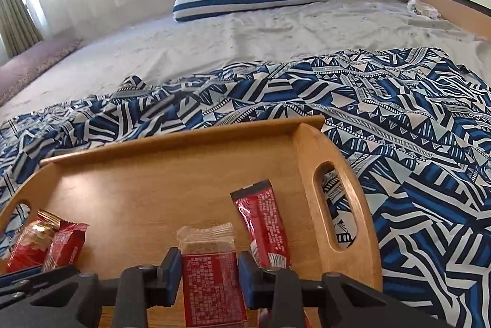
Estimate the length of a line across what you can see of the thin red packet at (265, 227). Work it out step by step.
Actual size ≈ 2.7 cm
Edge pixels: (249, 233), (282, 222)
Apparent size = √((282 - 249)² + (233 - 222)²) = 35 px
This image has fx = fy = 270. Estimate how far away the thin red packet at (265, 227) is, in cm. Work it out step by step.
Distance = focal length × actual size / apparent size = 270 × 2.7 / 35 = 20.8 cm
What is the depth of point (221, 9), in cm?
90.7
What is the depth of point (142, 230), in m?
0.239
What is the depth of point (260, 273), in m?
0.097
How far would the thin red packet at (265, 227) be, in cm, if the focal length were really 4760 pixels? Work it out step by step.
Distance = focal length × actual size / apparent size = 4760 × 2.7 / 35 = 367.2 cm
